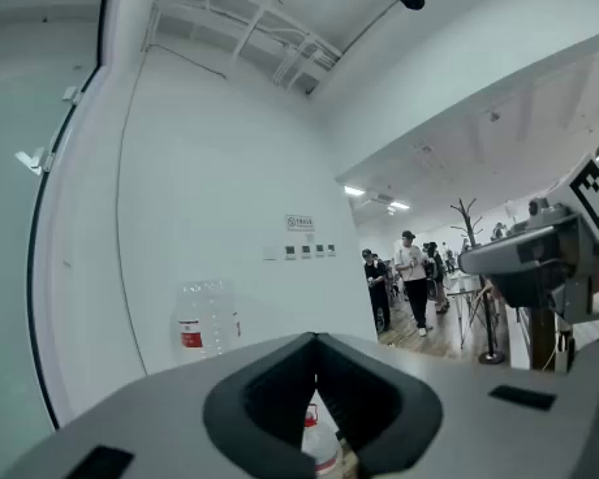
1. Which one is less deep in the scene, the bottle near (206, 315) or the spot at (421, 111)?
the bottle near (206, 315)
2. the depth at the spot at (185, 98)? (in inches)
42.3 inches
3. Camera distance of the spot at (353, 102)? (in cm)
169.3 centimetres
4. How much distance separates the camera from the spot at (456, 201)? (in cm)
472.1 centimetres
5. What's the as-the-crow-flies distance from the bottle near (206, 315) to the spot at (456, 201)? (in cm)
651.9 centimetres
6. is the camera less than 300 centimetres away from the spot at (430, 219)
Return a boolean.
false
